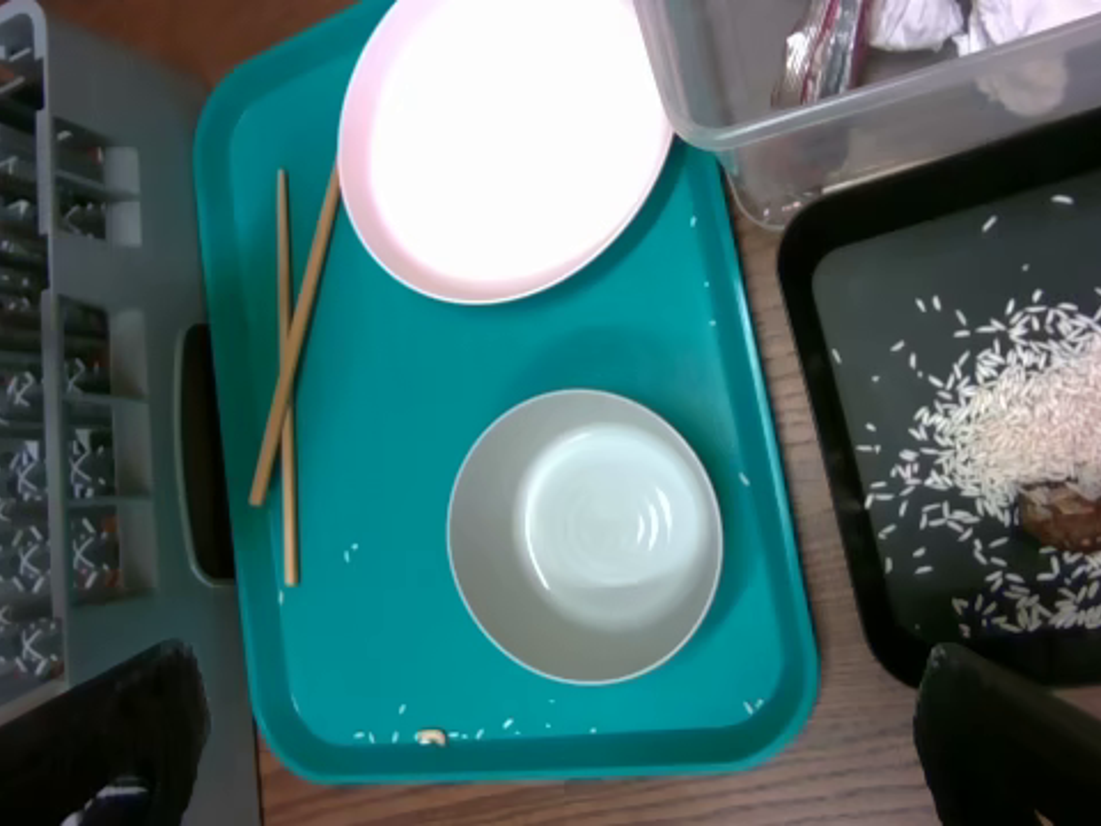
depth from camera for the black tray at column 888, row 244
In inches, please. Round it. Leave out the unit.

12

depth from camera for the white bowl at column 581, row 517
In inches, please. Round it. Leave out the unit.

14

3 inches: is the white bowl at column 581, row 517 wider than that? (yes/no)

Yes.

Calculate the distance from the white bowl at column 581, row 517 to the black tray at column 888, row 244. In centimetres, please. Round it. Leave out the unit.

18

